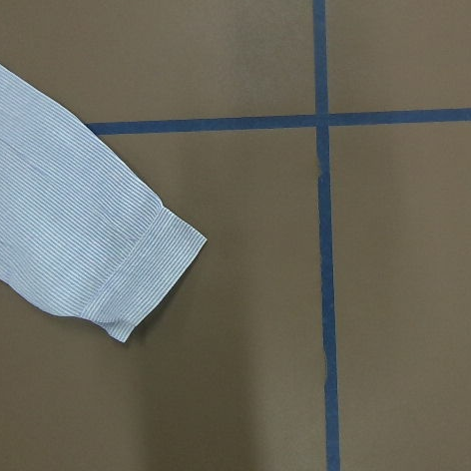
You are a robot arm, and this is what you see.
| object length the cuff | 10 centimeters |
| true width of the cuff | 4 centimeters |
